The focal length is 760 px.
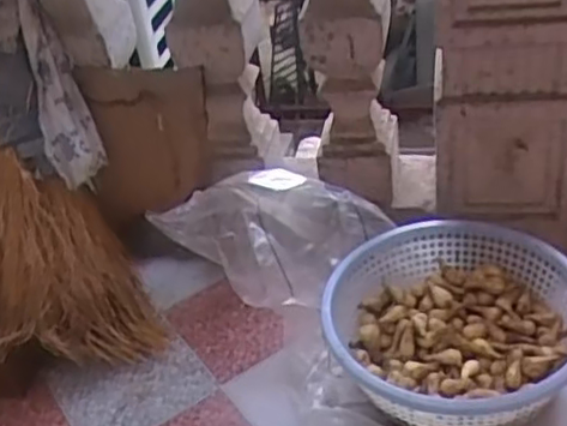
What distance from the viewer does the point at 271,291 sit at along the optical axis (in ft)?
3.49

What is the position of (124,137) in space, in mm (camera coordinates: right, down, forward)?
(-237, -112, 1135)

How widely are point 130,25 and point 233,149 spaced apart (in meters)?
0.26

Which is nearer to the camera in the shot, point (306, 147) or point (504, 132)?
point (504, 132)

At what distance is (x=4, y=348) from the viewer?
3.242 ft

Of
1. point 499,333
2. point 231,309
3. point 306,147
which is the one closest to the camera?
point 499,333

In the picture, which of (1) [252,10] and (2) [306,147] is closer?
(1) [252,10]

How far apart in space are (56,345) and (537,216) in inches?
26.90

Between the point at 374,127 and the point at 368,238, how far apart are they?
16.7 cm

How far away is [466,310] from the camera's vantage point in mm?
1023

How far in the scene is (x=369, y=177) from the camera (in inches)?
44.82

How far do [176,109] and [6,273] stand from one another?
1.137 ft

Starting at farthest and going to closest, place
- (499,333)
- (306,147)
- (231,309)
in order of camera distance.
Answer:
(306,147) > (231,309) > (499,333)

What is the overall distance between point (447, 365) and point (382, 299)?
0.13 meters

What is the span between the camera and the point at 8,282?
1.02 metres

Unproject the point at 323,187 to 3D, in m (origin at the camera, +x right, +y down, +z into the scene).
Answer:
(0.056, -0.036, 1.087)

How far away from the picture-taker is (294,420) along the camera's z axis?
952 mm

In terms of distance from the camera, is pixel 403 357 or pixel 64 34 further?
pixel 64 34

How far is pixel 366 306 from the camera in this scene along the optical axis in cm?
102.4

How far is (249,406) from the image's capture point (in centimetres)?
99.5

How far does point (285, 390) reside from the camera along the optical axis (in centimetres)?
98.6

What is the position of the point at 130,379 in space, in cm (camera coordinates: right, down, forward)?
(-21.1, 23.0, 104.8)

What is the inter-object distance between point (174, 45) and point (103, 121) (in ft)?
0.51
